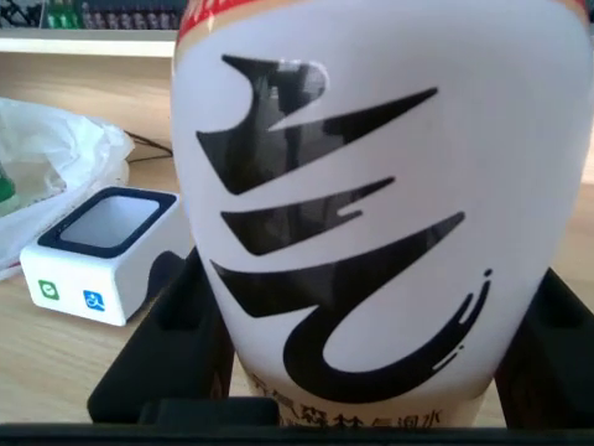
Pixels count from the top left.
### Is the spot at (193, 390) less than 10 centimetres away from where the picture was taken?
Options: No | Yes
Yes

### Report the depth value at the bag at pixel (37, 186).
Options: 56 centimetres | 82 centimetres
56 centimetres

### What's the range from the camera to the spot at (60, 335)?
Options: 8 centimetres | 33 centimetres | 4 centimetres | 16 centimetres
33 centimetres

